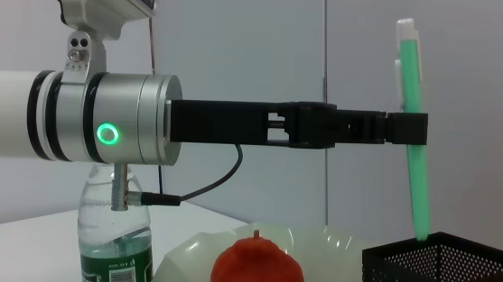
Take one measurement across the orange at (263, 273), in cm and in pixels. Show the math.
Real span ≈ 8.2 cm
Opposite edges: (211, 271), (302, 275)
Span in pixels = √((302 - 211)² + (275 - 271)²) = 91 px
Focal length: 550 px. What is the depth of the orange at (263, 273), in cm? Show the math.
Distance = focal length · real span / span in pixels = 550 · 8.2 / 91 = 49.6 cm
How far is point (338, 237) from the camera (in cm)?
56.1
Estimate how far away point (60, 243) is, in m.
0.736
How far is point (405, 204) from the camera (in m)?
0.583
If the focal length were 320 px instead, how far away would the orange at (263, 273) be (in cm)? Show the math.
Distance = focal length · real span / span in pixels = 320 · 8.2 / 91 = 28.8 cm
